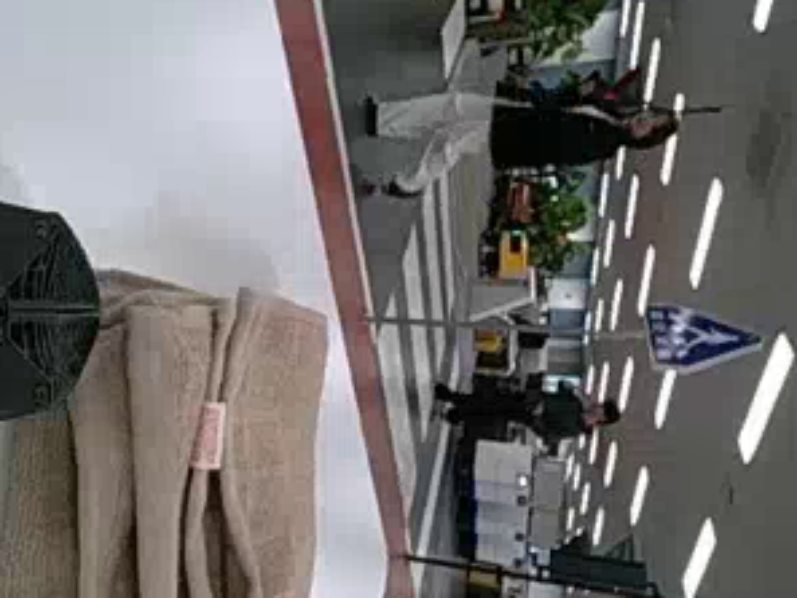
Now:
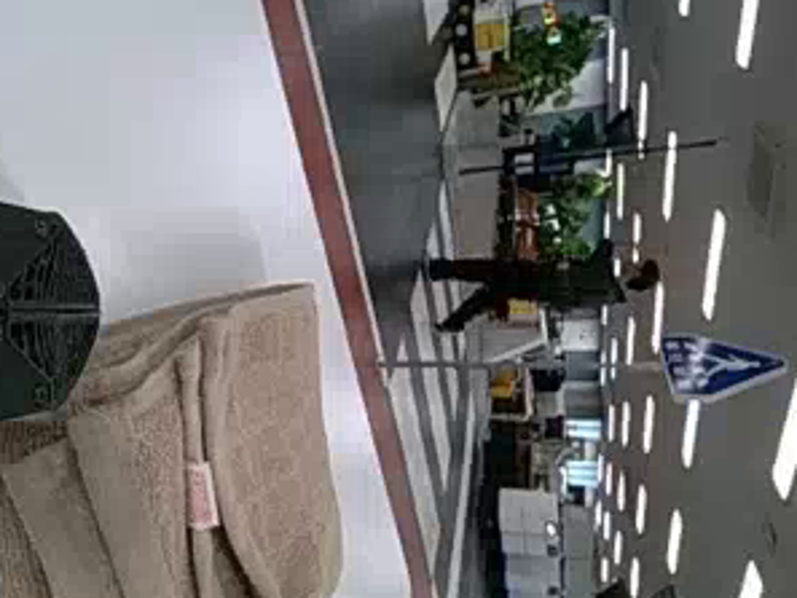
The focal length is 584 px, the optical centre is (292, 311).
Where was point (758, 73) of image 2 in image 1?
[774, 38]
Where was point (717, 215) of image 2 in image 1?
[715, 184]
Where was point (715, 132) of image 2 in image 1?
[723, 99]
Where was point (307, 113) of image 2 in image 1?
[309, 60]
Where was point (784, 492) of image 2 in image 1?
[748, 457]
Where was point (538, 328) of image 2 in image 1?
[526, 286]
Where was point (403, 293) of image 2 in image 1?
[397, 247]
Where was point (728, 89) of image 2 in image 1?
[742, 54]
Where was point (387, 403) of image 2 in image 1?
[373, 355]
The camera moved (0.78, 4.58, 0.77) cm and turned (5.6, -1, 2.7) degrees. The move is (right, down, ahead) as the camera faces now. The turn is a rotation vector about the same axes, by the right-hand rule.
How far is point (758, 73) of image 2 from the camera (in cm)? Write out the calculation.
Same point in image 1: (774, 38)
Lens distortion: small
Without the rotation = (774, 38) rotated by (-5.6, 1, -2.7) degrees = (759, 80)
Parallax in y = 80 - 73 = 7 px, too small to triangulate
Depth ≈ 483.2 cm
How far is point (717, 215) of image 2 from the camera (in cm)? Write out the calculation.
Same point in image 1: (715, 184)
Lens distortion: small
Without the rotation = (715, 184) rotated by (-5.6, 1, -2.7) degrees = (718, 222)
Parallax in y = 222 - 215 = 7 px, too small to triangulate
Depth ≈ 597.9 cm
